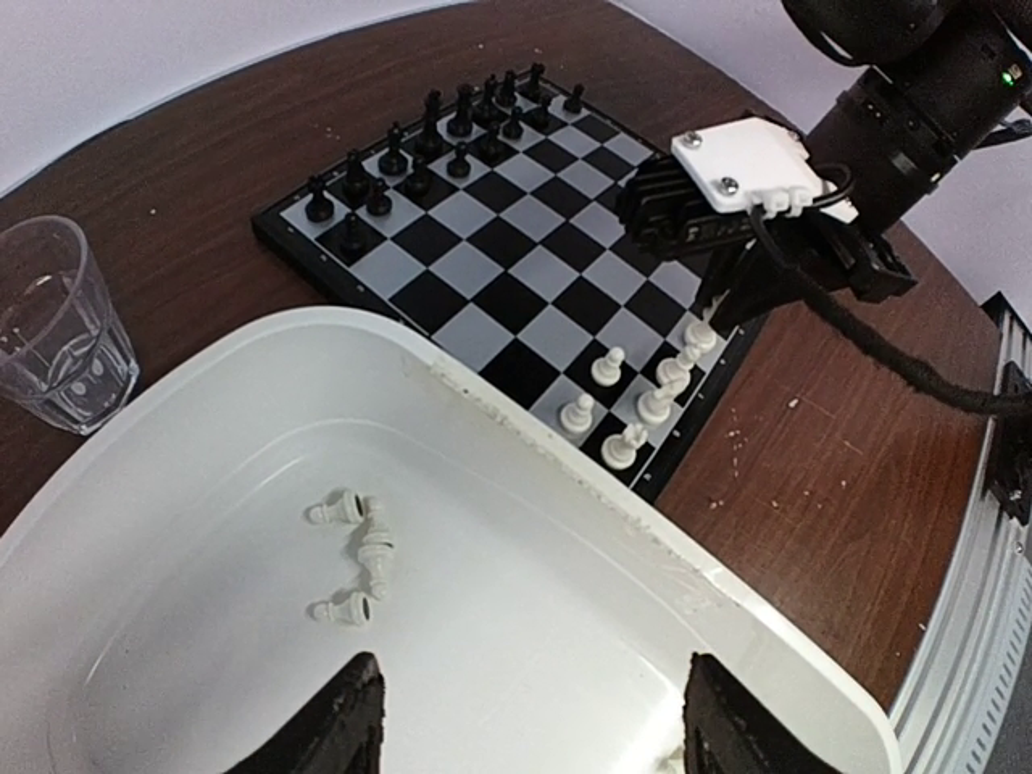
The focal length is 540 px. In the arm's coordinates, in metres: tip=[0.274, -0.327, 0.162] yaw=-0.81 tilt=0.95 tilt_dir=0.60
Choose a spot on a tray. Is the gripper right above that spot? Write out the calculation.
Tray: at (547, 482)
Going straight down, the gripper lands at: (466, 678)
Gap right in the image: about 0.022 m
Gap up in the image: about 0.072 m
Image right, in the arm's axes = (cos(yaw), sin(yaw)) = (cos(-0.81), sin(-0.81)) = (0.689, -0.724)
Image up, in the arm's axes = (-sin(yaw), cos(yaw)) = (0.724, 0.689)
Move = gap right * image right + gap up * image up = 0.022 * (0.689, -0.724) + 0.072 * (0.724, 0.689) = (0.067, 0.034) m
Goal = tip + move = (0.274, -0.327) + (0.067, 0.034) = (0.341, -0.293) m
Distance to move = sqrt(0.067^2 + 0.034^2) = 0.075 m
Lined up (within 0.02 m)? 0.075 >= 0.02, so no
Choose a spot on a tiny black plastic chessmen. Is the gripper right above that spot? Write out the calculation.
Tiny black plastic chessmen: at (394, 155)
Going straight down, the gripper lands at: (466, 678)
Gap right in the image: about -0.069 m
Gap up in the image: about 0.292 m
Image right, in the arm's axes = (cos(yaw), sin(yaw)) = (cos(-0.81), sin(-0.81)) = (0.689, -0.724)
Image up, in the arm's axes = (-sin(yaw), cos(yaw)) = (0.724, 0.689)
Move = gap right * image right + gap up * image up = -0.069 * (0.689, -0.724) + 0.292 * (0.724, 0.689) = (0.164, 0.251) m
Goal = tip + move = (0.274, -0.327) + (0.164, 0.251) = (0.438, -0.076) m
Distance to move = sqrt(0.164^2 + 0.251^2) = 0.300 m
Lined up (within 0.02 m)? 0.300 >= 0.02, so no
